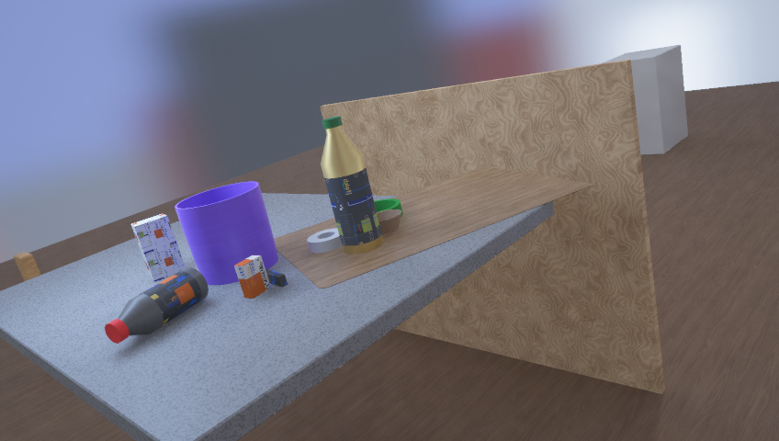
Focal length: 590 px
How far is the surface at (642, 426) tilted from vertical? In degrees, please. 90
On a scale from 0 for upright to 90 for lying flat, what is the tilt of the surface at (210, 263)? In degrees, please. 2
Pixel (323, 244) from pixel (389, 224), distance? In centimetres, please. 11.7
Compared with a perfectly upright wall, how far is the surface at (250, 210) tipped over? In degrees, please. 1
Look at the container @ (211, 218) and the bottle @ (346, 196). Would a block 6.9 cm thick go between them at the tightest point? Yes
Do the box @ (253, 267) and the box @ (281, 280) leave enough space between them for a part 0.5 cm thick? Yes
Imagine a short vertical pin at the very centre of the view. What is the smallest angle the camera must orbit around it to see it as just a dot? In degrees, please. 74
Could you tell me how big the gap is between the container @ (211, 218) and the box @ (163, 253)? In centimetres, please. 6.3
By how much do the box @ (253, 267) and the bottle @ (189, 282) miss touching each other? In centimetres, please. 6.0
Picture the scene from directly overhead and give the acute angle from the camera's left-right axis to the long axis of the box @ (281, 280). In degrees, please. 49
